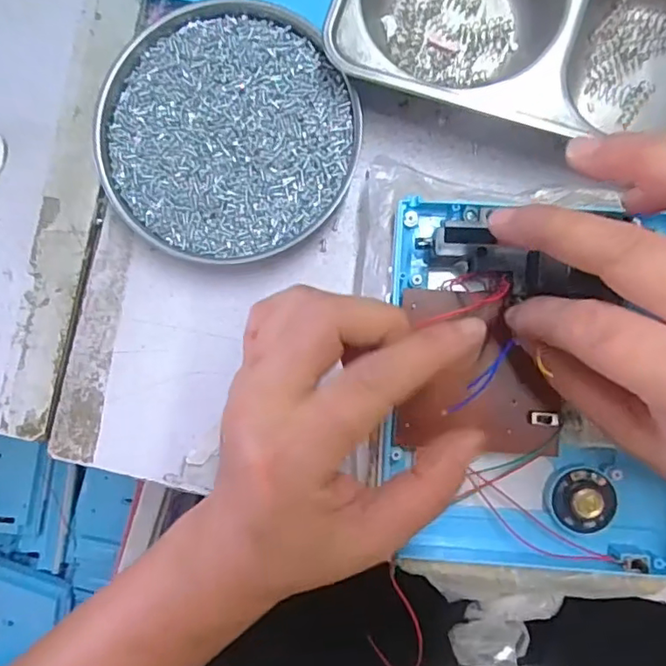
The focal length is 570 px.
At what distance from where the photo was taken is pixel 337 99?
29.0 centimetres

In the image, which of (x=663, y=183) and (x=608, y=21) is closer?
(x=663, y=183)

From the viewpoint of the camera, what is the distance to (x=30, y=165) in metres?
0.31

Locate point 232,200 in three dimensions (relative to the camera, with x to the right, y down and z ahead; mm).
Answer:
(-53, -71, 300)

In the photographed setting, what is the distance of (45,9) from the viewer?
31.5 centimetres

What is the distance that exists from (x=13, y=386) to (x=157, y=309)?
90 mm

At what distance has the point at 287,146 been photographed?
299 millimetres

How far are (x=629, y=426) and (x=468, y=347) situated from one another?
66 millimetres

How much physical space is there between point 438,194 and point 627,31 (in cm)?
14.1

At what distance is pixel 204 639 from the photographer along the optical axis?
24.1cm

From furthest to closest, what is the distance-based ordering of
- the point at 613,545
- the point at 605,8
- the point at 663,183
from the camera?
1. the point at 605,8
2. the point at 613,545
3. the point at 663,183

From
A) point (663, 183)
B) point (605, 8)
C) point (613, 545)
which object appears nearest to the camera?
point (663, 183)

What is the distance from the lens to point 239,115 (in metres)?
0.30

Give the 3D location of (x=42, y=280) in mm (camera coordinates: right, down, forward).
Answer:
(-161, -29, 312)

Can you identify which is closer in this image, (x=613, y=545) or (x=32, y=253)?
(x=613, y=545)

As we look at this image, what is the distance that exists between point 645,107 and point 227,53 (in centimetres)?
22.2

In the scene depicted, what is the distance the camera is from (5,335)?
31.0cm

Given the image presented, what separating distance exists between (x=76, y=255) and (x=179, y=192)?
70mm

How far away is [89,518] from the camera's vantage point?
28.39 inches

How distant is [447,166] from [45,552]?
693 millimetres

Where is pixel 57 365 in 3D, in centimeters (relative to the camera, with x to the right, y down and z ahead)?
(-15.2, 1.8, 31.1)

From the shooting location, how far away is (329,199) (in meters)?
0.29

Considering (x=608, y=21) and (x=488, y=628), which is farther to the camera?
(x=608, y=21)
